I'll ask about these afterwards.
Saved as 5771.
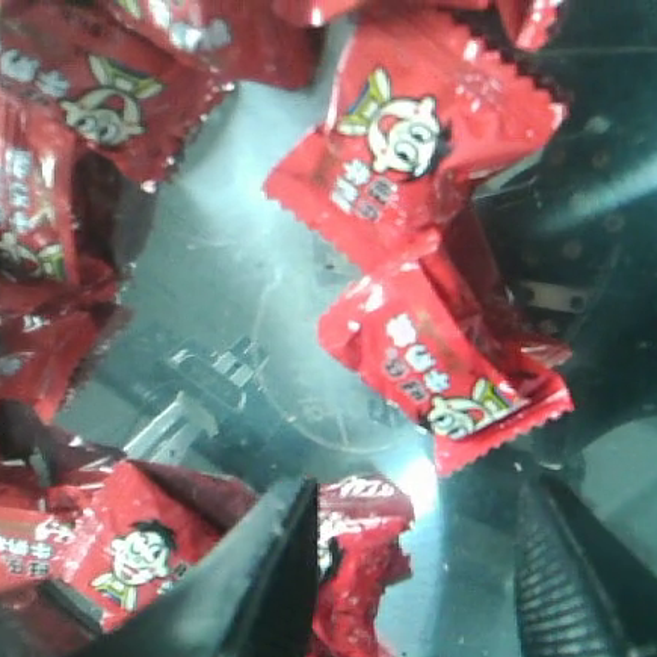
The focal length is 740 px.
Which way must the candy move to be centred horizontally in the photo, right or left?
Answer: Left.
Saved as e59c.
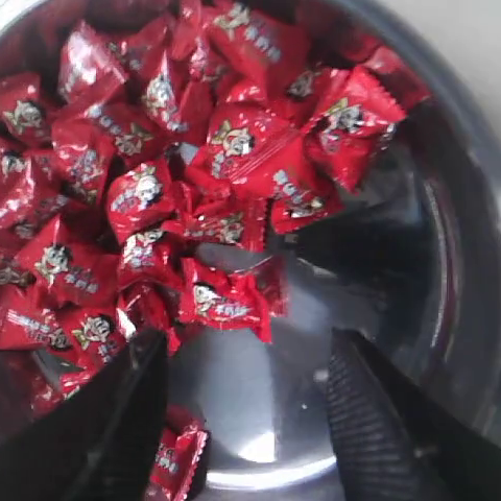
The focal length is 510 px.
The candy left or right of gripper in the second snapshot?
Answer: Left.
